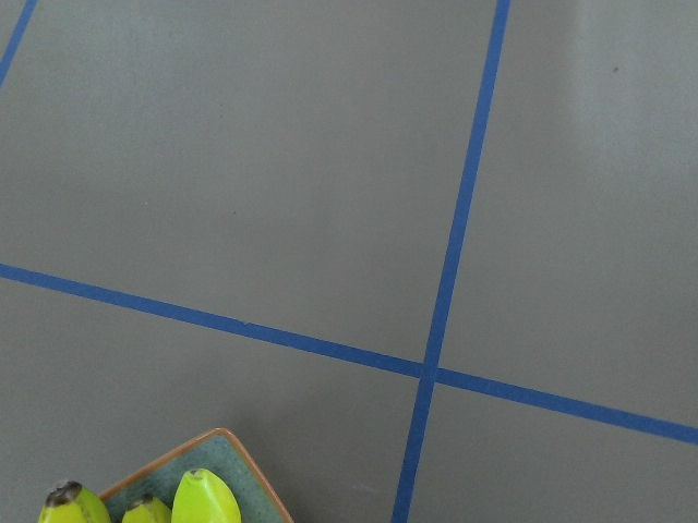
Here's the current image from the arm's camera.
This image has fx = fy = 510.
Prompt: How far into the scene is pixel [221, 405], counting from the camera? (in centimetres) Digits only.
Response: 35.3

Prompt: I'm wondering how far pixel [414, 256] is from pixel [366, 412]. (in centimetres) Digits only.
Response: 11.3

Prompt: Pixel [218, 293] — depth? (in centimetres) Digits only.
Response: 37.0

Prompt: Let me know the depth of pixel [153, 132]. (in centimetres) Digits only.
Response: 40.5

